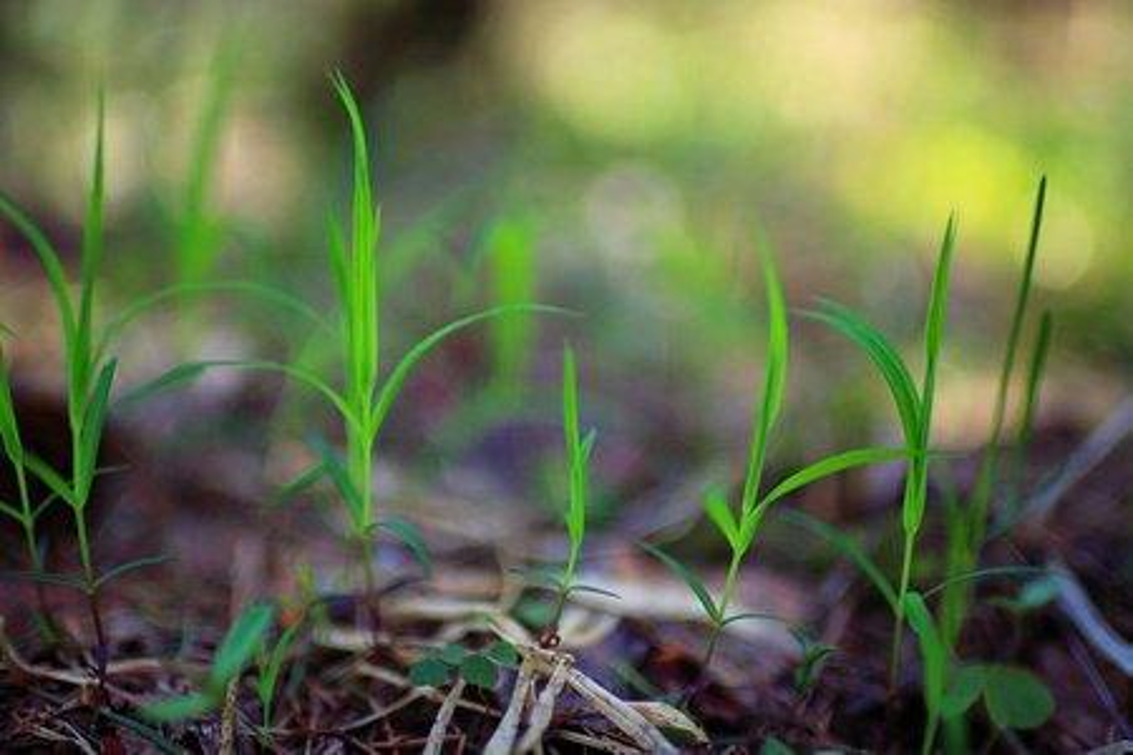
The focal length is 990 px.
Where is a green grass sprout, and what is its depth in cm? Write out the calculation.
Position in the image: (358, 363)
Edge pixels: (348, 86), (373, 625)
Size in pixels = sqrt((373 - 348)^2 + (625 - 86)^2) = 540 px
True size ≈ 12.8 cm
Depth = focal length * true size / size in pixels = 990 * 12.8 / 540 = 23.5 cm
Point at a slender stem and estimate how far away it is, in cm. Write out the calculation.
Position in the image: (721, 615)
Edge pixels: (698, 685), (738, 552)
Size in pixels = sqrt((738 - 698)^2 + (685 - 552)^2) = 139 px
True size ≈ 3.2 cm
Depth = focal length * true size / size in pixels = 990 * 3.2 / 139 = 22.8 cm
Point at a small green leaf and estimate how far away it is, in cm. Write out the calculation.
Position in the image: (927, 650)
Edge pixels: (915, 592), (937, 710)
Size in pixels = sqrt((937 - 915)^2 + (710 - 592)^2) = 120 px
True size ≈ 2.6 cm
Depth = focal length * true size / size in pixels = 990 * 2.6 / 120 = 21.4 cm
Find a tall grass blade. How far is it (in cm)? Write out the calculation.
Position in the image: (89, 280)
Edge pixels: (76, 431), (104, 94)
Size in pixels = sqrt((104 - 76)^2 + (431 - 94)^2) = 338 px
True size ≈ 7.7 cm
Depth = focal length * true size / size in pixels = 990 * 7.7 / 338 = 22.6 cm
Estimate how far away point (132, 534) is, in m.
0.317
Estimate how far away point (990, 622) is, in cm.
28.4
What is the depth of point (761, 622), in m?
0.290
